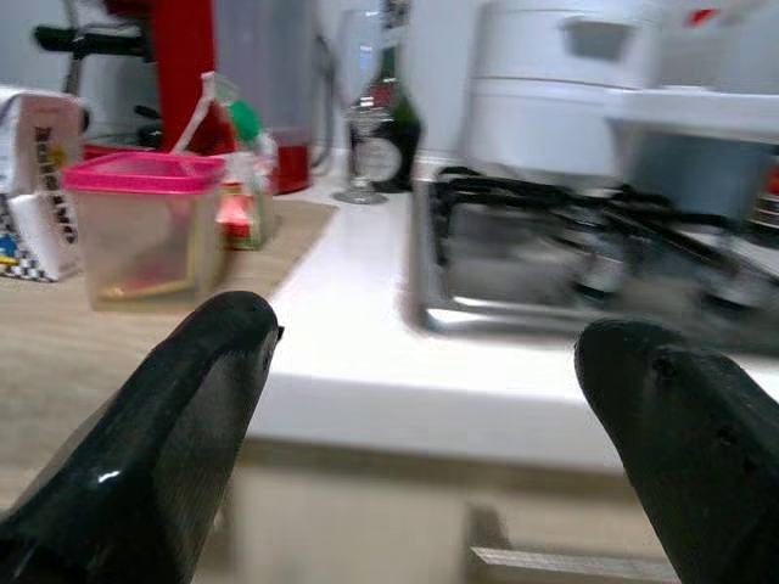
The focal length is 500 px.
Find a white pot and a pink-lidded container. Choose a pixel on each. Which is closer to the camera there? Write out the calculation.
White pot: pixel (577, 41), depth ~ 43.1 cm
Pink-lidded container: pixel (147, 206), depth ~ 21.9 cm
Compare the depths: 21.9 < 43.1
Closer: pink-lidded container
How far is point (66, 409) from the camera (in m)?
0.20
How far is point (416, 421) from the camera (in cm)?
20.7
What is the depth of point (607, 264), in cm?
25.8
